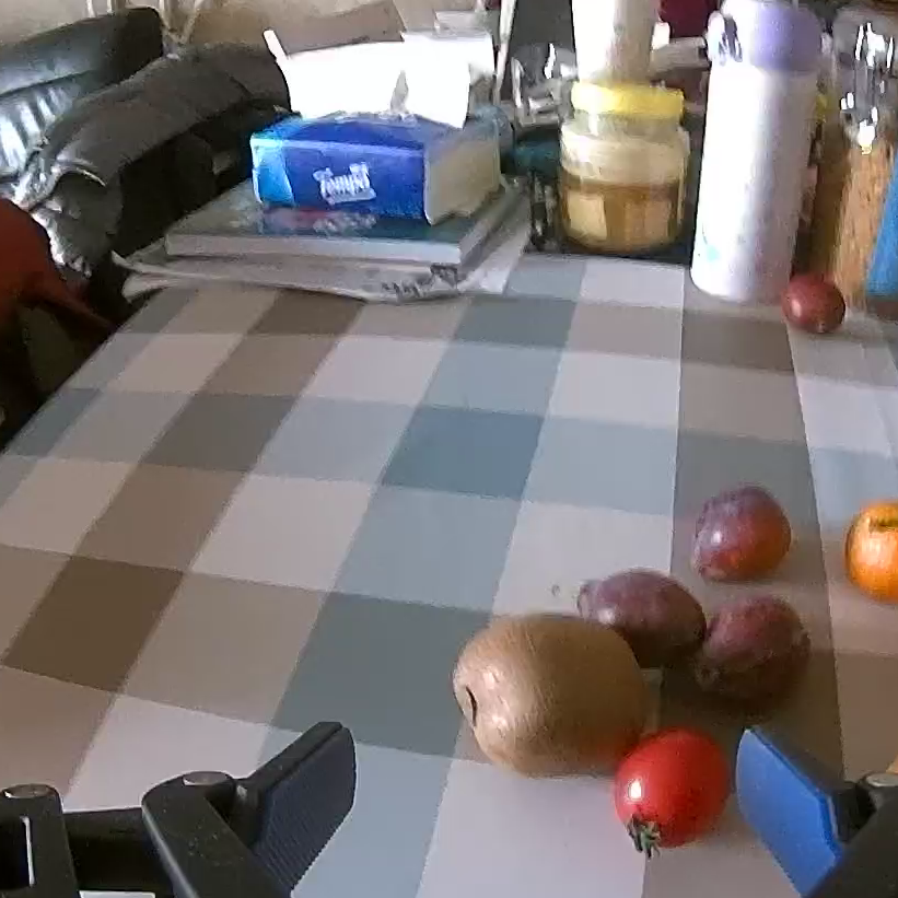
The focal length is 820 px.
(1) With the yellow-lidded jar as the fixed target, is the red tomato at (675, 779) moved down or up in the image?
Options: up | down
Solution: up
(2) In terms of width, is the brown kiwi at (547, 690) larger than 30 millimeters?
Options: Yes | No
Solution: Yes
(3) Measured from the camera, is the yellow-lidded jar closer or farther than the brown kiwi?
Options: closer | farther
Solution: farther
